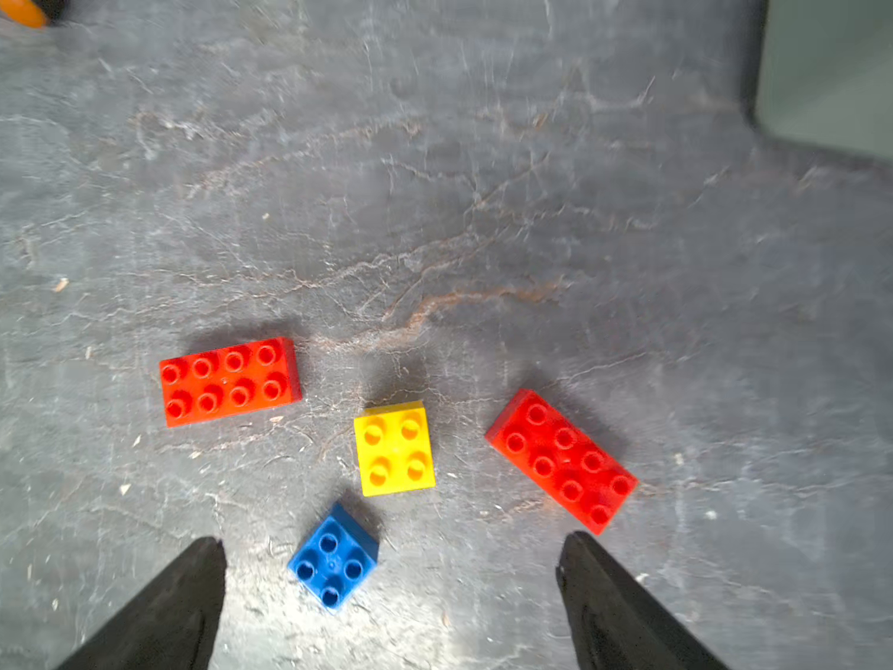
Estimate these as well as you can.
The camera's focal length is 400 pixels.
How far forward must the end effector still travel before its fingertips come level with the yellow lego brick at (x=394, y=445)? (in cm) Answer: 7.5 centimetres in the pointing direction.
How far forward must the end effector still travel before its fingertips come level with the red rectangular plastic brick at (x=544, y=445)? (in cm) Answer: 8.9 centimetres in the pointing direction.
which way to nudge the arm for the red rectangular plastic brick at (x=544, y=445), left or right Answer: Right, I think.
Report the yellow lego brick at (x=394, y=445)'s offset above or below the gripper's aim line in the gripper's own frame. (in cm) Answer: Go 2.7 centimetres down.
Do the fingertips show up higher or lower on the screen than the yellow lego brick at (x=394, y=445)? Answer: The fingertips are lower in the picture.
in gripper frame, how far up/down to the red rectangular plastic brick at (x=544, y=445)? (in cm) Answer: You'd move 3.8 centimetres down.
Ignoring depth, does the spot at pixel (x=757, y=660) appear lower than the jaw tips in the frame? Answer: Yes.
